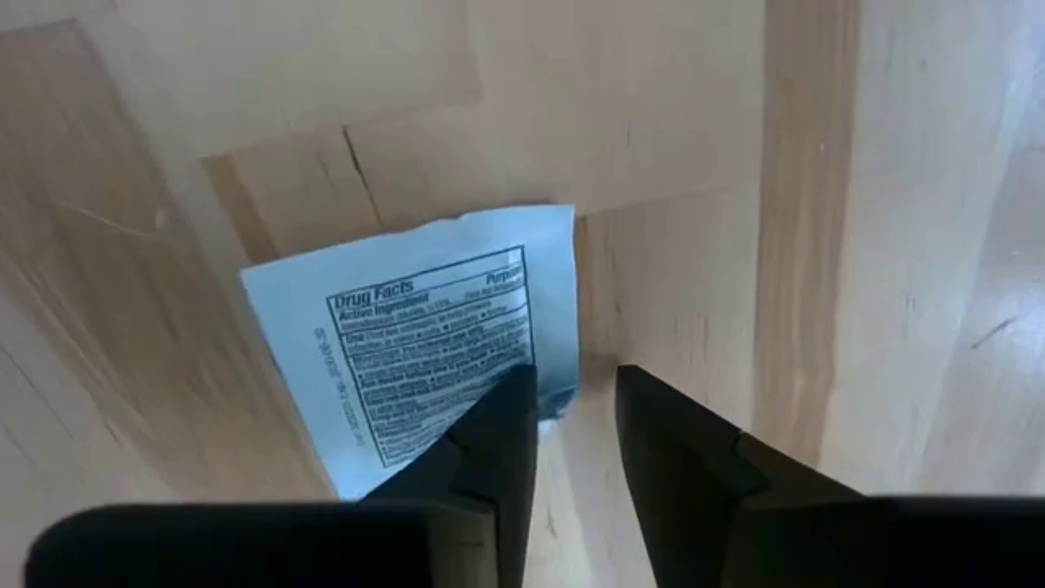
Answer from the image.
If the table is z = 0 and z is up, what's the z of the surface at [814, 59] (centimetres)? 0.0
